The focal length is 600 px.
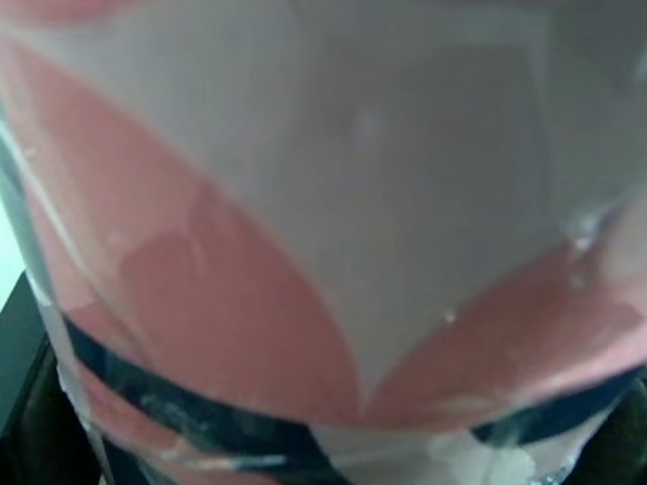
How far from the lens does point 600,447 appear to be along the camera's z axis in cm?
7.3

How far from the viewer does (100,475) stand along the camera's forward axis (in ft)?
0.252

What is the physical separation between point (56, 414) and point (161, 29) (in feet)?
0.147

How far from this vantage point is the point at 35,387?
0.200ft

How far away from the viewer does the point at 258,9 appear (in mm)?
42

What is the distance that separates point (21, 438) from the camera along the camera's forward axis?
2.32 inches

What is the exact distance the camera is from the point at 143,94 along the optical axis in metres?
0.046

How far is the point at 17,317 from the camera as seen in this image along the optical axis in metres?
0.068

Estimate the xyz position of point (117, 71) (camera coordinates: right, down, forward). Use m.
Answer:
(-0.017, -0.014, 0.046)

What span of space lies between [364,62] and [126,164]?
22 millimetres

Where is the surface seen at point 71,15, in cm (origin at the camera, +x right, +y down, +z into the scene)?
(-2.0, -1.8, 4.4)

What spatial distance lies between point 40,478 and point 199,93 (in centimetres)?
4.6

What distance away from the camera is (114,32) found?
44mm

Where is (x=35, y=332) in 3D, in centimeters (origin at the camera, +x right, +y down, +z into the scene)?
(-3.3, 1.0, 6.6)

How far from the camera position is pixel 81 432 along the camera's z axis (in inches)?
2.75
